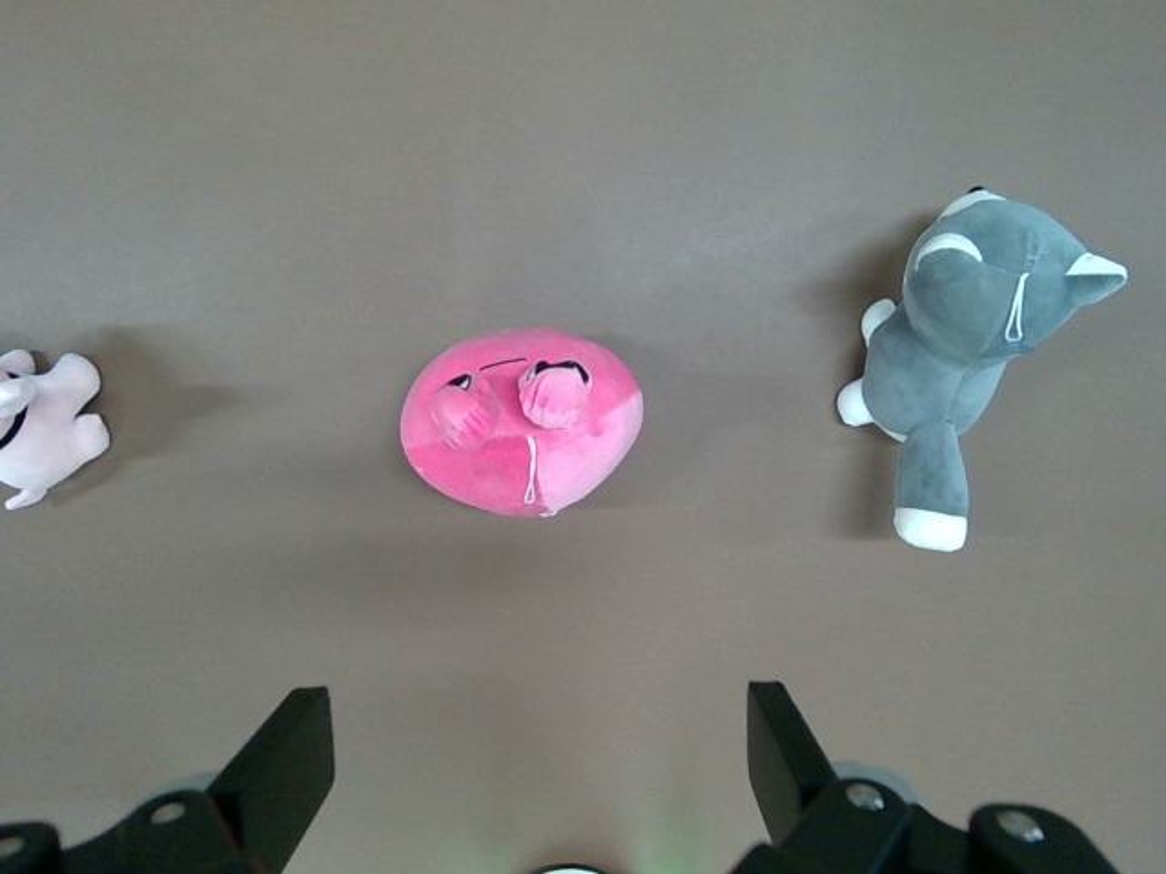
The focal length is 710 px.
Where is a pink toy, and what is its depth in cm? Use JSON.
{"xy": [523, 419], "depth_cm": 48.4}
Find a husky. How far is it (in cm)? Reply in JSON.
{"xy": [964, 352], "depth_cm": 50.7}
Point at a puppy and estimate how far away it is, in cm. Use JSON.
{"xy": [46, 432], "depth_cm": 58.6}
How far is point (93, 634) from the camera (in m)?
0.68
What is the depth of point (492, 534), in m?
0.66
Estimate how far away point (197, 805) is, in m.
0.11
